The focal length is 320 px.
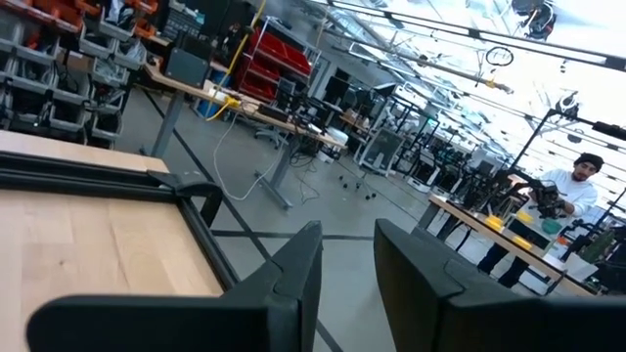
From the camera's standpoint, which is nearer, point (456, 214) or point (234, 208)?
point (456, 214)

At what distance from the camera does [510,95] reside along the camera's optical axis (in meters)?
4.343

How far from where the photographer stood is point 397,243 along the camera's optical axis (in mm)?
83

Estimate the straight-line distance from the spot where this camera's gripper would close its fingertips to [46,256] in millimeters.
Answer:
418

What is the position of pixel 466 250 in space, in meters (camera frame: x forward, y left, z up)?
(2.932, -1.398, -0.684)

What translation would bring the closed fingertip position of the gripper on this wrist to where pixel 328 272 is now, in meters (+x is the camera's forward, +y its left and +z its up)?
(2.326, -0.078, -0.714)

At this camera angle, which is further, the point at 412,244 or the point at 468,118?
the point at 468,118

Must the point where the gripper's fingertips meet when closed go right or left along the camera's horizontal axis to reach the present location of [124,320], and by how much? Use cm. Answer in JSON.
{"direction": "left", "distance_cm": 3.2}

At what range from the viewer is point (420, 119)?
204.94 inches

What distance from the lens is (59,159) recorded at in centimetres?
51.4

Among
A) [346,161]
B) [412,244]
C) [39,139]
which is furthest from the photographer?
[346,161]

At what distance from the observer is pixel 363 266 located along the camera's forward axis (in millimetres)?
2784

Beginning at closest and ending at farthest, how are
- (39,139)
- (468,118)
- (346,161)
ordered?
(39,139) → (468,118) → (346,161)

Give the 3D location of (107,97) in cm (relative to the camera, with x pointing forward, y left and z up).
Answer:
(213.9, 143.8, 55.2)

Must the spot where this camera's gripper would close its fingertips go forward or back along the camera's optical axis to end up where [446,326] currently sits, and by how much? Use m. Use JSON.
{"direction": "back", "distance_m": 0.051}

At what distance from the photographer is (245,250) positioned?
2.194 meters

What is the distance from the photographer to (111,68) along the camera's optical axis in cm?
210.6

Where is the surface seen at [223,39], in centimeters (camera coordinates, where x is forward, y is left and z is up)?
(439.4, 130.9, 193.9)

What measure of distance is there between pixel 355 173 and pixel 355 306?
11.175ft

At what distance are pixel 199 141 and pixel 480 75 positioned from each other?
401.0 cm

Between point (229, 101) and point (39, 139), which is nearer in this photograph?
point (39, 139)

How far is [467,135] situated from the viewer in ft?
15.890

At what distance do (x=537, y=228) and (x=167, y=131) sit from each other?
2.974 m

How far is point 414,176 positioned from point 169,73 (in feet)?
13.041

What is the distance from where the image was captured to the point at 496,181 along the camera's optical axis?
2.632 m

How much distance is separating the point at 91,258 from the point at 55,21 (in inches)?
82.27

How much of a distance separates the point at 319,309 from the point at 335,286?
359 millimetres
